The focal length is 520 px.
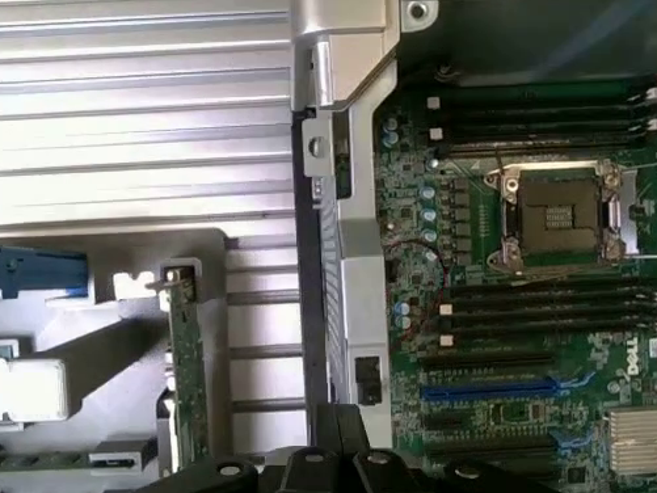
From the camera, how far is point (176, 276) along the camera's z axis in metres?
0.311

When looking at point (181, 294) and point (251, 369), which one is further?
point (251, 369)

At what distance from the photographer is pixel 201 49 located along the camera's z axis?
1.215ft

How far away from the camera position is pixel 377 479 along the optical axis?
10.0 cm

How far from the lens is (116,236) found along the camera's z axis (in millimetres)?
360

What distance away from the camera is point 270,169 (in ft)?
1.218

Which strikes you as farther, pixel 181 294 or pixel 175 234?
pixel 175 234

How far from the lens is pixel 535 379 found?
1.190 feet

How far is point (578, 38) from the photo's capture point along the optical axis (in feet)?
0.964

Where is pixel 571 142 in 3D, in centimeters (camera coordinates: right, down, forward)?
(16.6, -7.1, 36.7)

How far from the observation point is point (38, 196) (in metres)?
0.361

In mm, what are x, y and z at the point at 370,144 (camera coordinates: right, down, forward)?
(17, -43, 223)

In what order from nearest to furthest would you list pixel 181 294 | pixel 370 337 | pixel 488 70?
pixel 370 337, pixel 181 294, pixel 488 70

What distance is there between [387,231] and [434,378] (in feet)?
0.351

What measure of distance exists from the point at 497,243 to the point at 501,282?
0.089 ft

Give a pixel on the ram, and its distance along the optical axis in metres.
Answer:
[41, 458], 0.343 metres

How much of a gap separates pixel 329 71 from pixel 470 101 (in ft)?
0.593

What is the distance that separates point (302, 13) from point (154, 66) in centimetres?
20.0
